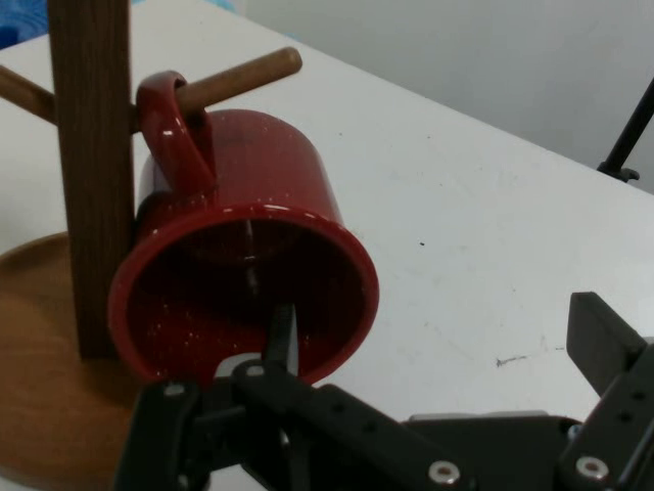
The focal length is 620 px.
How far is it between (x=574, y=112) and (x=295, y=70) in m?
0.811

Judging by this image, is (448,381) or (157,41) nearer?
(448,381)

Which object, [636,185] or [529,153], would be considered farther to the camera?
[636,185]

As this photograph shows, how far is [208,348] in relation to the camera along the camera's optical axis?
275 mm

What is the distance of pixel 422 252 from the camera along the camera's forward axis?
0.417 m

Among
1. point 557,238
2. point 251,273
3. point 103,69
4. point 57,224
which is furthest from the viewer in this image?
point 557,238

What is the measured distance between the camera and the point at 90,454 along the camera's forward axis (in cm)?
25.3

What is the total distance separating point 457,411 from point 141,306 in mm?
173

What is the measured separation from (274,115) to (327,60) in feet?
0.390

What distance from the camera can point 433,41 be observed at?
948 millimetres

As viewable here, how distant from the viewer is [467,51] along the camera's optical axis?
934 millimetres

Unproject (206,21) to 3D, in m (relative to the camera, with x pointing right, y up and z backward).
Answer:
(-0.116, 0.214, -0.597)

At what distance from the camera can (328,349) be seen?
266 mm

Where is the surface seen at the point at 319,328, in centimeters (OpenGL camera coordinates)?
(-0.4, -3.8, -28.0)

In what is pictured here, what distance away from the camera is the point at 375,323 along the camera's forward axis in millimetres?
362

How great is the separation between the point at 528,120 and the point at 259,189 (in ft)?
2.713

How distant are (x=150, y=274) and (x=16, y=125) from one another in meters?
0.212

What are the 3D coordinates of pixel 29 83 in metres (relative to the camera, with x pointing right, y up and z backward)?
(-0.097, 0.052, -0.202)

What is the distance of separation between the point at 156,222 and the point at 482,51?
821 mm

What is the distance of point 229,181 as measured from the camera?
0.721ft

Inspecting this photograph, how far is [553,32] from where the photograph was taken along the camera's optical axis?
2.850ft

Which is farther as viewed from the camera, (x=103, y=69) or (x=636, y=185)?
(x=636, y=185)

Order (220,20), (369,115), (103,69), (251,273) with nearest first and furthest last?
(103,69), (251,273), (369,115), (220,20)
